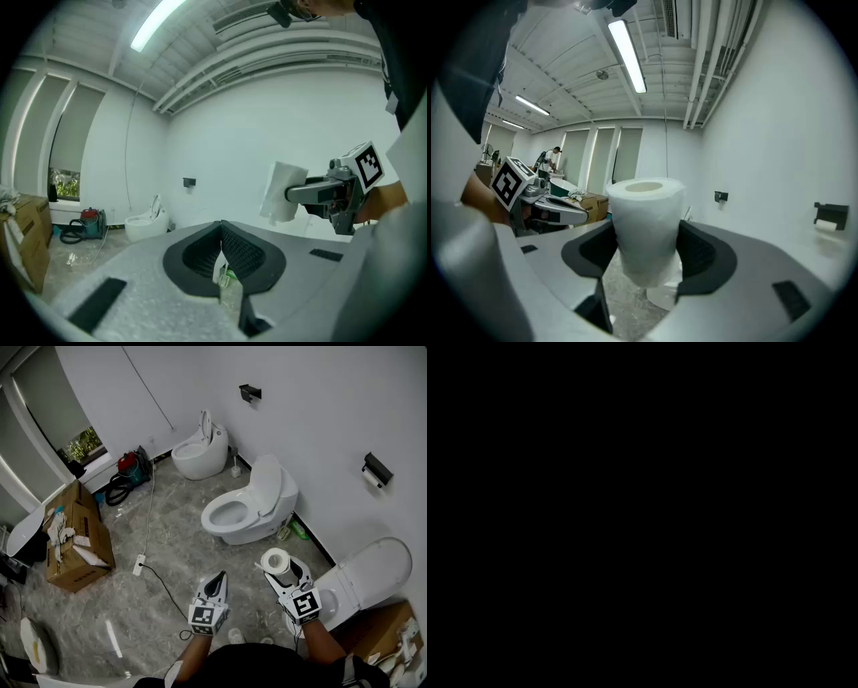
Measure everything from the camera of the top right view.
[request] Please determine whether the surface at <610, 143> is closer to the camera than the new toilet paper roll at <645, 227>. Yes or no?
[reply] no
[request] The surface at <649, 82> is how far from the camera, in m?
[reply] approximately 1.6 m
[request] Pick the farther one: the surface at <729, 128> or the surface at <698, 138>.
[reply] the surface at <698, 138>
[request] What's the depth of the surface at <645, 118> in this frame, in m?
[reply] approximately 2.7 m
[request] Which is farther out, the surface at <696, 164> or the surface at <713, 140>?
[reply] the surface at <696, 164>
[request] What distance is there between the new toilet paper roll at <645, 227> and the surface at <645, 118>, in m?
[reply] approximately 3.0 m
